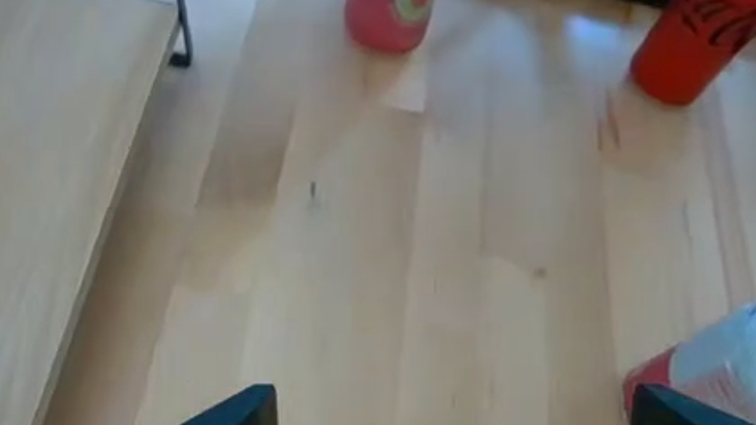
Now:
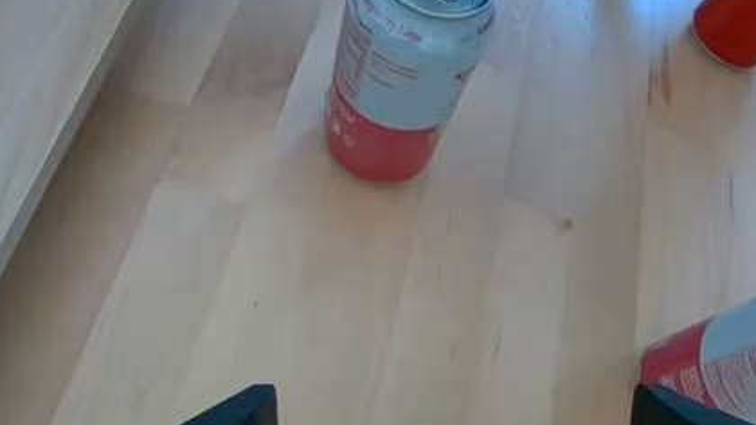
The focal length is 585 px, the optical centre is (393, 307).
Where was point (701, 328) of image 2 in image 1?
[668, 355]
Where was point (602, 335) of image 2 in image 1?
[584, 369]
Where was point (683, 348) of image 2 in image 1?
[656, 374]
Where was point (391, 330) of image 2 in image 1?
[395, 391]
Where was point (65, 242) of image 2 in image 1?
[99, 351]
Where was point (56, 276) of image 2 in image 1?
[95, 383]
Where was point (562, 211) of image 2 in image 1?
[534, 260]
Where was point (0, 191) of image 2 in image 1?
[45, 320]
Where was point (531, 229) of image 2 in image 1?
[509, 281]
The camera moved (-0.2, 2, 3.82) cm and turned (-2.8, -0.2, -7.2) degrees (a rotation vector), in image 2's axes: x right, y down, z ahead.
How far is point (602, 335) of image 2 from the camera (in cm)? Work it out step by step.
Same point in image 1: (584, 369)
Lens distortion: small
Without the rotation = (584, 369) rotated by (2.8, 0.2, 7.2) degrees = (578, 364)
Shift in y = 364 - 335 = 29 px
Pixels from centre = 364 - 307 = 57 px
Depth = (focal length * move down - pixels from centre * move ahead) / shift = (585 * 2 - 57 * 3.82) / 29 = (1170 - 217.74) / 29 = 952.26 / 29 = 32.8 cm
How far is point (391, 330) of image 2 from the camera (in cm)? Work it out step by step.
Same point in image 1: (395, 391)
Lens distortion: small
Without the rotation = (395, 391) rotated by (2.8, 0.2, 7.2) degrees = (388, 362)
Shift in y = 362 - 330 = 32 px
Pixels from centre = 362 - 307 = 55 px
Depth = (focal length * move down - pixels from centre * move ahead) / shift = (585 * 2 - 55 * 3.82) / 32 = (1170 - 210.1) / 32 = 959.9 / 32 = 30.0 cm
